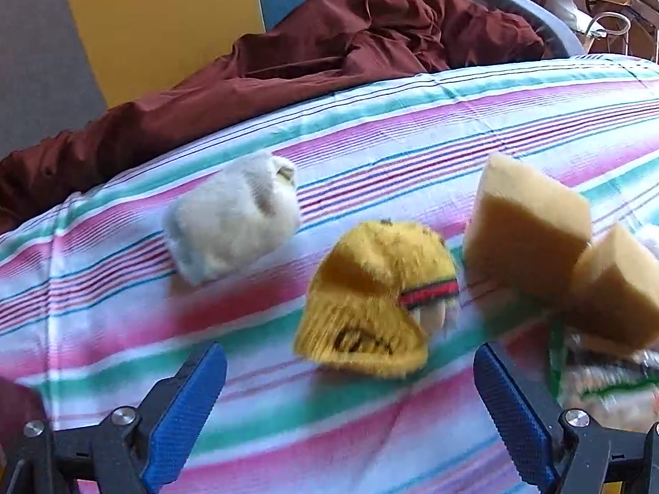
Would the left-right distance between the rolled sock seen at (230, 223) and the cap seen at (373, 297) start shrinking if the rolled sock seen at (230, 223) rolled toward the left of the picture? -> No
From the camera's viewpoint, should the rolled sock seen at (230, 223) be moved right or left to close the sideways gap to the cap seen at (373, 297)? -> Right
